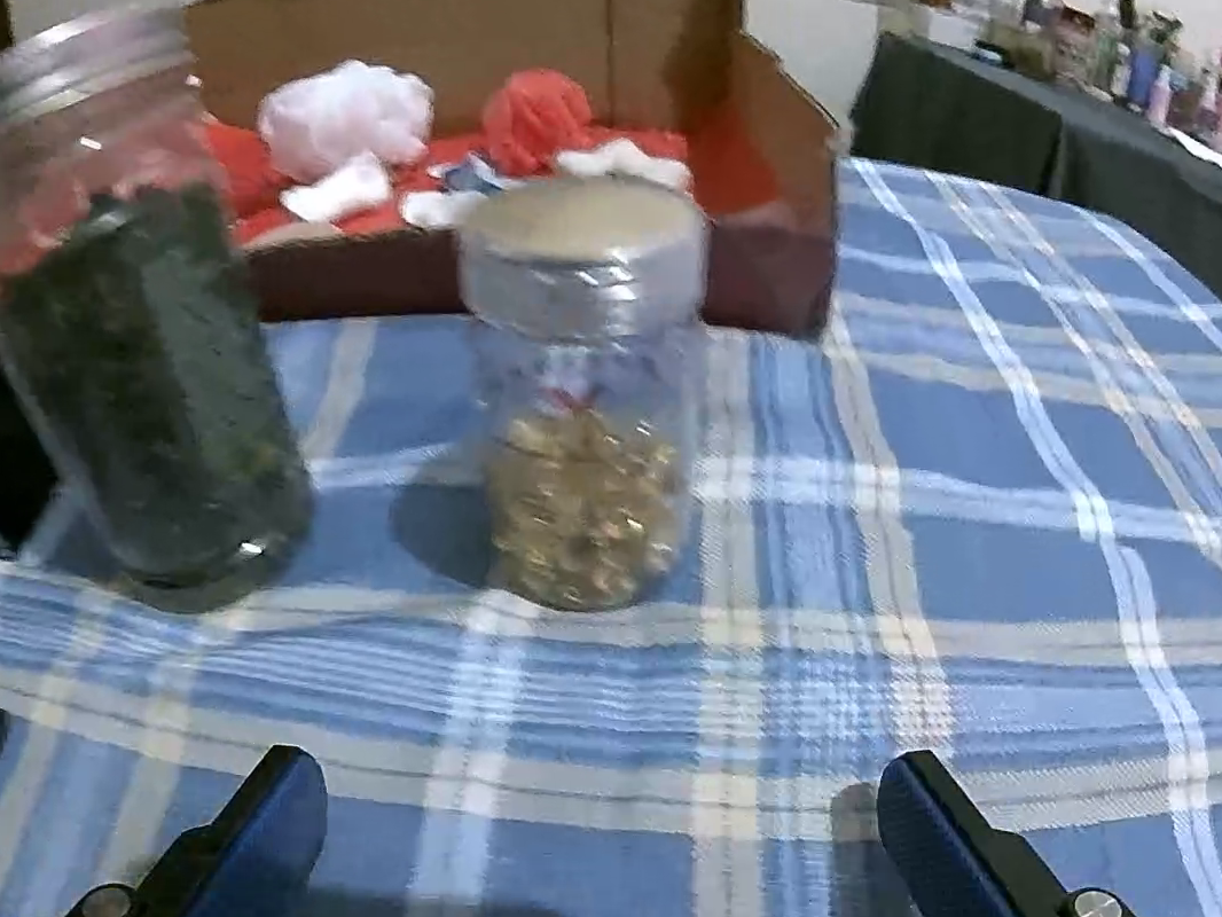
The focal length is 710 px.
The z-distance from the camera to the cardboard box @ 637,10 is 32.5 cm.
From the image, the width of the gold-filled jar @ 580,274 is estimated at 3.8 cm.
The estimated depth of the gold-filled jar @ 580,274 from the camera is 9.5 cm.
